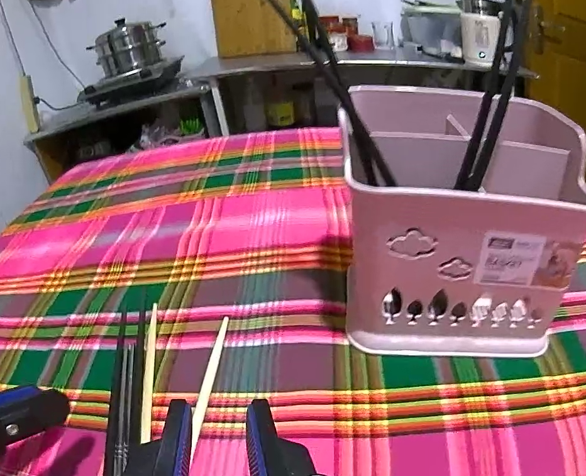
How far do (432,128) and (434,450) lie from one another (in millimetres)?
199

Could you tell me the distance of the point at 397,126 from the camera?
25.1 centimetres

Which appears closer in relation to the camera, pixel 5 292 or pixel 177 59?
pixel 5 292

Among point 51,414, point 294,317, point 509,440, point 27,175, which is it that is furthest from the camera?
point 27,175

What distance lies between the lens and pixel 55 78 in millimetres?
1361

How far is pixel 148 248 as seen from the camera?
354mm

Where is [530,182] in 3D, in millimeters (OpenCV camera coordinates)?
(149, -42, 207)

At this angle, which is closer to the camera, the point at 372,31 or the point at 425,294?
the point at 425,294

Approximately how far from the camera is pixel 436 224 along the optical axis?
7.26 inches

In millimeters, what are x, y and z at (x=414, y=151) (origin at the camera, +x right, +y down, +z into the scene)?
(70, -51, 211)

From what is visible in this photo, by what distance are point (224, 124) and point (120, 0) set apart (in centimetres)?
85.6

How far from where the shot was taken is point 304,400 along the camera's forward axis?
0.685 ft

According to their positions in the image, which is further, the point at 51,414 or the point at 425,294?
the point at 425,294

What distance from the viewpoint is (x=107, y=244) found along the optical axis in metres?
0.379

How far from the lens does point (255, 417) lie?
104 millimetres

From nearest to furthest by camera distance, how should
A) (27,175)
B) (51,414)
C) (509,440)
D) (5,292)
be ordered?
1. (51,414)
2. (509,440)
3. (5,292)
4. (27,175)

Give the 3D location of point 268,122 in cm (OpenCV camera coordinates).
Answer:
(-8.4, -47.8, 155.8)

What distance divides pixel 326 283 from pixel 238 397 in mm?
114

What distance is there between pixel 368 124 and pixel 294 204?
6.22 inches

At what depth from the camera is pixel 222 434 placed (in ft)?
0.634

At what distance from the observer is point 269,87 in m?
1.485

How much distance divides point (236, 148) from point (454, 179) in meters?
0.411

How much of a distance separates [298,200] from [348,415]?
0.248 metres
